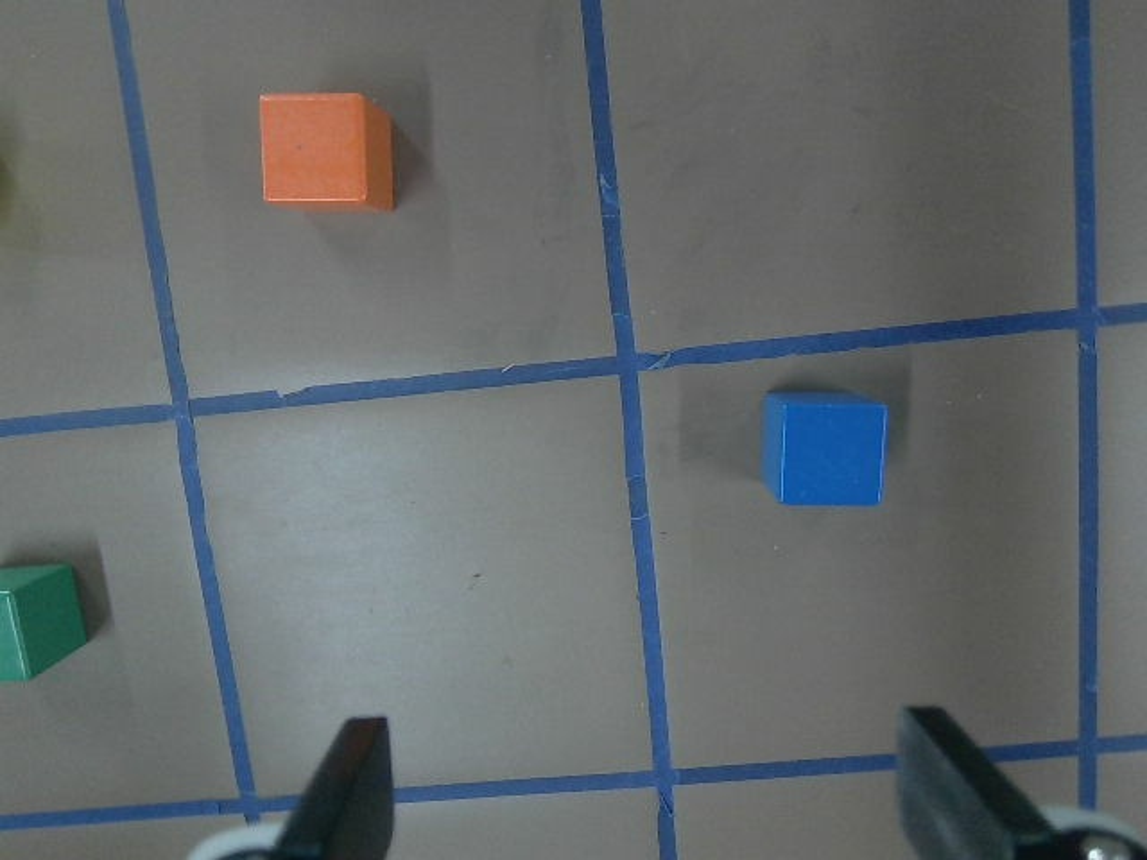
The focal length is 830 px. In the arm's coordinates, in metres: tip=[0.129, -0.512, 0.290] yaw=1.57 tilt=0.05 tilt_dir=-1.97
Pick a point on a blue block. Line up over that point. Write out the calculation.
Blue block: pixel (827, 438)
Where the gripper would land: (628, 487)
Gap right in the image ≈ 0.094 m
Gap up in the image ≈ 0.030 m
Image right, in the arm's axes = (cos(yaw), sin(yaw)) = (cos(1.57), sin(1.57)) = (0.001, 1.000)
Image up, in the arm's axes = (-sin(yaw), cos(yaw)) = (-1.000, 0.001)
Move = gap right × image right + gap up × image up = 0.094 × (0.001, 1.000) + 0.030 × (-1.000, 0.001) = (-0.030, 0.094) m
New position = tip + move = (0.129, -0.512) + (-0.030, 0.094) = (0.099, -0.418) m
Length of the move = √((-0.030)² + 0.094²) = 0.099 m
Already lined up (within 0.02 m)? 0.099 ≥ 0.02, so no
